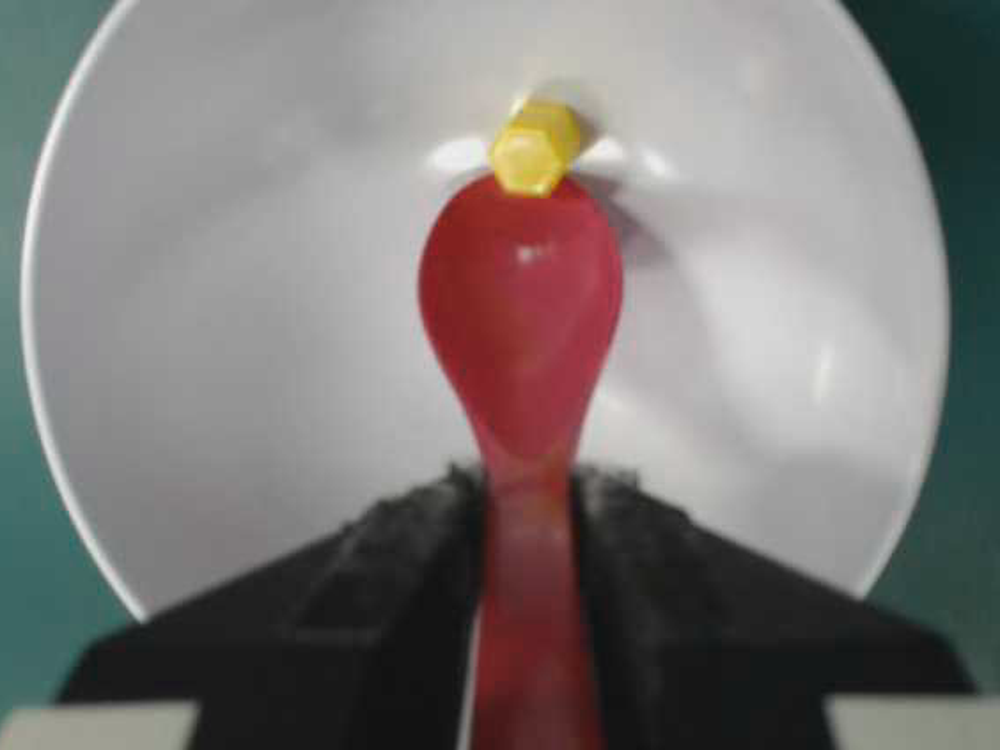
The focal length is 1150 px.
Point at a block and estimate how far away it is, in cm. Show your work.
Position in the image: (539, 146)
Edges: (506, 126), (565, 171)
Span in the image = √((565 - 506)² + (171 - 126)²) = 74 px
Real span ≈ 1.3 cm
Distance = focal length · real span / span in the image = 1150 · 1.3 / 74 = 20.2 cm
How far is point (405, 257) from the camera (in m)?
0.230
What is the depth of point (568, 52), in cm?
20.3
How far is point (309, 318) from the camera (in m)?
0.232
